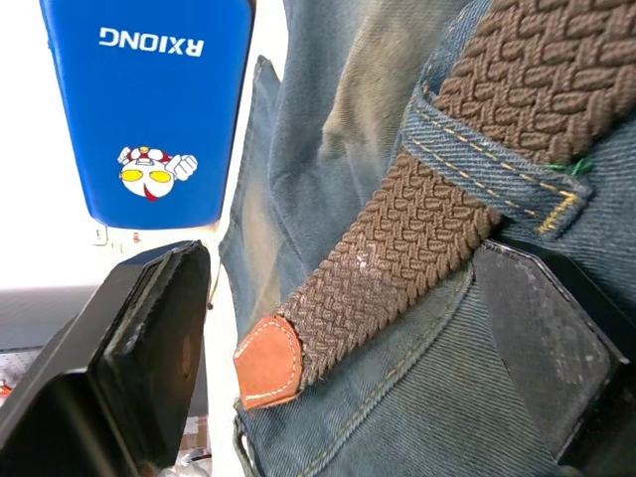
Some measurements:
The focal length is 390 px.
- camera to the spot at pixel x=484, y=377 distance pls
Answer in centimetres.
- about 9.6 cm
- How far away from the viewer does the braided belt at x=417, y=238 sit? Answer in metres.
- about 0.108 m
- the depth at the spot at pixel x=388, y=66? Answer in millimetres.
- about 117 mm
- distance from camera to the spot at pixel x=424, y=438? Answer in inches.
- about 4.4 in
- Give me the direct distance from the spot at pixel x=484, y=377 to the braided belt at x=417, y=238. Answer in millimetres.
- about 39 mm
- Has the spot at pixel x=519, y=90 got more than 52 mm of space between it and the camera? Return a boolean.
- true
